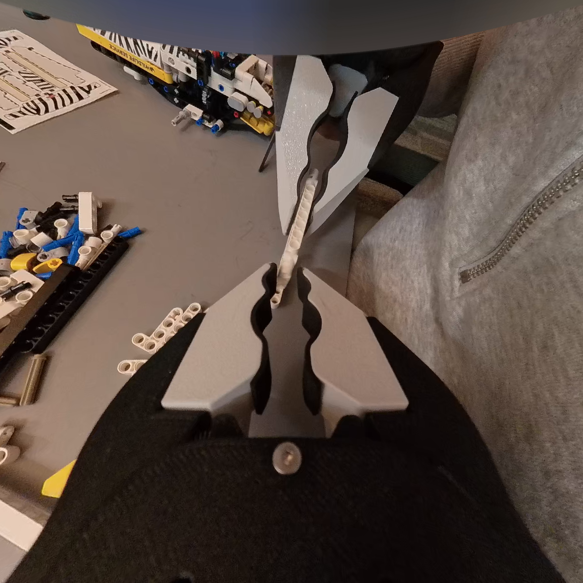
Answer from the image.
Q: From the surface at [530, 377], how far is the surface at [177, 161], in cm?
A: 28.2
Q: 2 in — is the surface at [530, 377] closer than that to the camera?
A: no
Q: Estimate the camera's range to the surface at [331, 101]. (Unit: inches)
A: 5.7
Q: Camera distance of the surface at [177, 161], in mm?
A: 227
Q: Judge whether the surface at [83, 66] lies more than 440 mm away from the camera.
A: no
